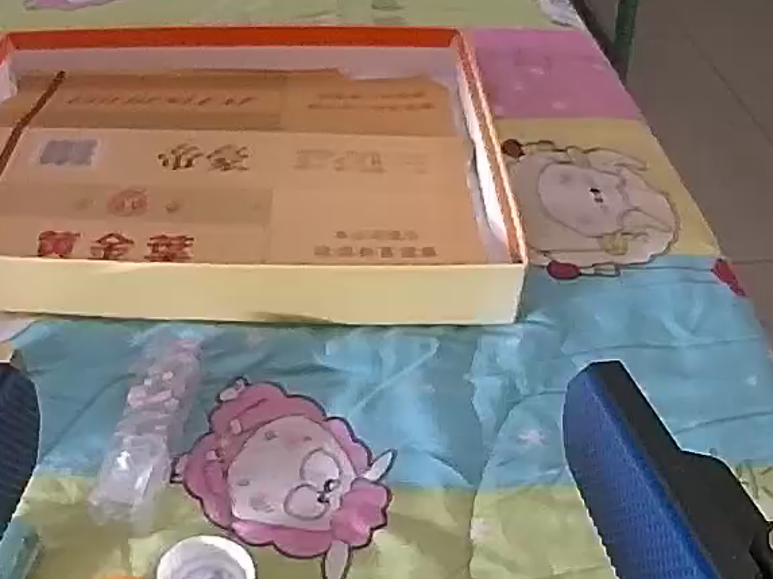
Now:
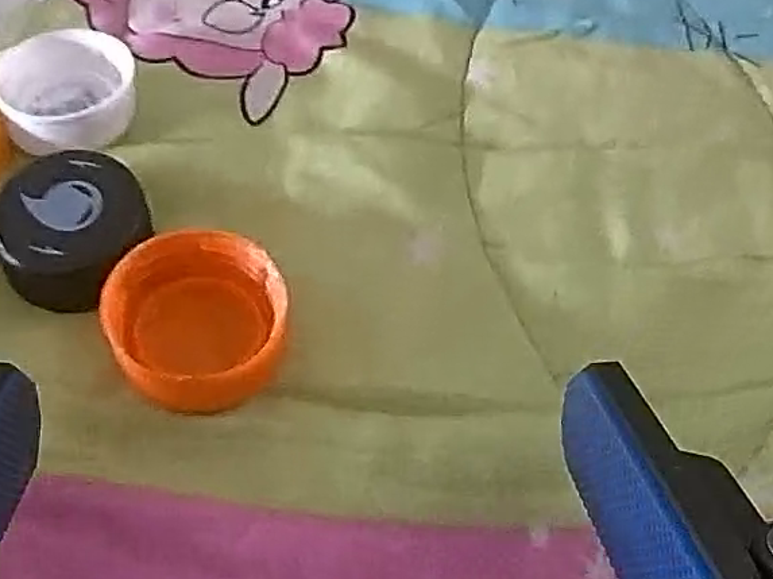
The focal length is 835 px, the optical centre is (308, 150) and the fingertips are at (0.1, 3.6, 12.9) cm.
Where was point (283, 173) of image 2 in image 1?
out of view
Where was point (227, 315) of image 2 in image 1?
out of view
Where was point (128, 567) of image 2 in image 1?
out of view
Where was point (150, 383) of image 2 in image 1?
out of view
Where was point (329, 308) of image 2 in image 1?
out of view
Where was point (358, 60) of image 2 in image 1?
[396, 534]
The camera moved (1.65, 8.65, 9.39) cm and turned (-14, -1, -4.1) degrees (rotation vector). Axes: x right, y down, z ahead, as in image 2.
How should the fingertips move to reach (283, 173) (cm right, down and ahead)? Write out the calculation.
Same point in image 1: out of view, so can't triangulate
Depth by eye ≈ 16.8 cm
Right of the camera = (x - centre x) × depth / focal length = (283 - 308) × 16.8 / 835 = -0.5 cm
Down from the camera = (y - centre y) × depth / focal length = (173 - 150) × 16.8 / 835 = 0.5 cm
Offset = (right, down, depth) - fingertips = (-0.5, 0.5, 16.8) - (0.1, 3.6, 12.9) = (-0.6, -3.1, 3.9) cm
Is that point where the fingertips would close? no
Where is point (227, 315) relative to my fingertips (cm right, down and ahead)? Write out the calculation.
Same point in image 1: out of view, so can't triangulate
Depth by eye ≈ 14.2 cm
Right of the camera = (x - centre x) × depth / focal length = (227 - 308) × 14.2 / 835 = -1.4 cm
Down from the camera = (y - centre y) × depth / focal length = (315 - 150) × 14.2 / 835 = 2.8 cm
Offset = (right, down, depth) - fingertips = (-1.4, 2.8, 14.2) - (0.1, 3.6, 12.9) = (-1.5, -0.8, 1.3) cm
Is that point where the fingertips would close? maybe
